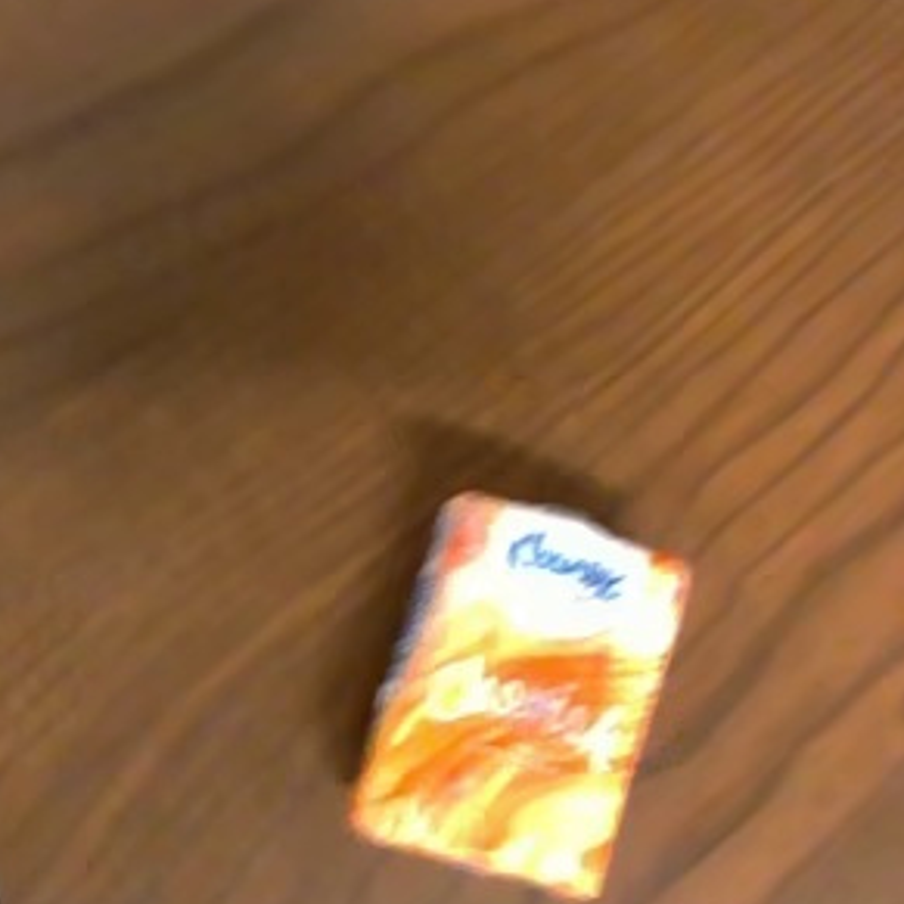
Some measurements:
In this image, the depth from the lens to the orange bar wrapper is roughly 20.9 centimetres.
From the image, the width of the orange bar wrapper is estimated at 5.4 centimetres.
